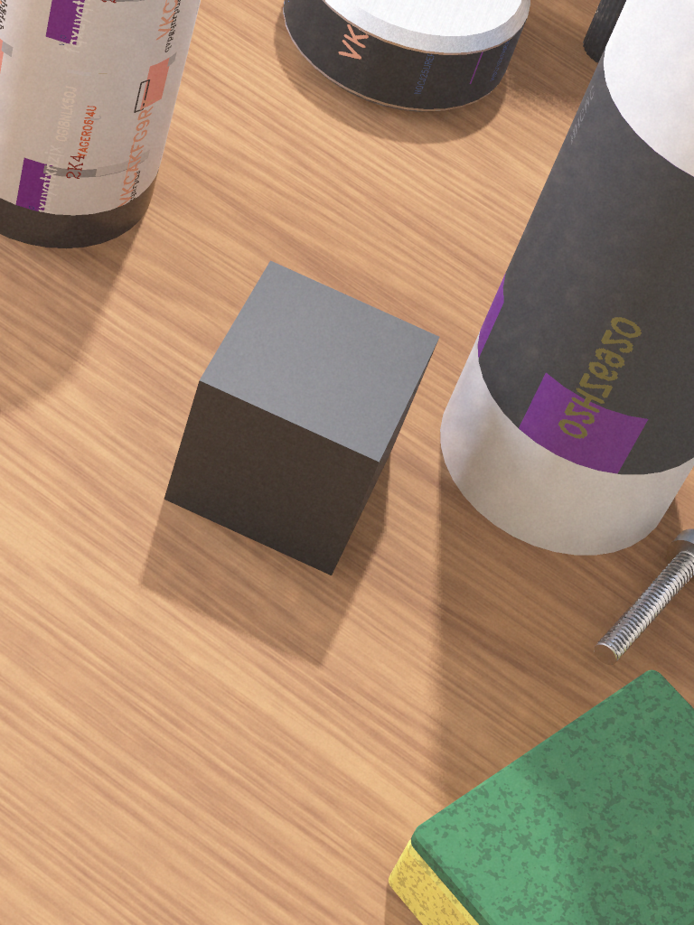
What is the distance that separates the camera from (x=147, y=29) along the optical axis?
0.590 meters

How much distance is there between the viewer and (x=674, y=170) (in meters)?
0.513

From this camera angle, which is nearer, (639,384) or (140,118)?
(639,384)

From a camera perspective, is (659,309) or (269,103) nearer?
(659,309)

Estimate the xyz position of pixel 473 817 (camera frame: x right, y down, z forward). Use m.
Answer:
(0.032, 0.090, 0.524)

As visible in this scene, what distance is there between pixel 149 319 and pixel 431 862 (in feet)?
0.683

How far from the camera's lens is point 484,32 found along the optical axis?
71.7 centimetres

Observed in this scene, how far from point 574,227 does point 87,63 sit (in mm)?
151

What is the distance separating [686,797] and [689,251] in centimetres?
14.3

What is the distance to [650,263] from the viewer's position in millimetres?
534

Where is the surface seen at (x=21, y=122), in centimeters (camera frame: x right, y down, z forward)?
(-9.7, -10.1, 61.2)

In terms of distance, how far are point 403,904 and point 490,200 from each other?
27.5 centimetres

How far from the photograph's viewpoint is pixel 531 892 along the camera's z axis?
20.25 inches

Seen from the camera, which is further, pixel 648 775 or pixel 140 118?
pixel 140 118

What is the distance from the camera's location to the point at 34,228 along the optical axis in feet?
2.110

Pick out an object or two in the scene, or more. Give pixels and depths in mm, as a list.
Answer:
- bolt (650,600): 607 mm

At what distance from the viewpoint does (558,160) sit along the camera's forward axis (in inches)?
21.97

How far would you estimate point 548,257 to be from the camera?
1.841 ft
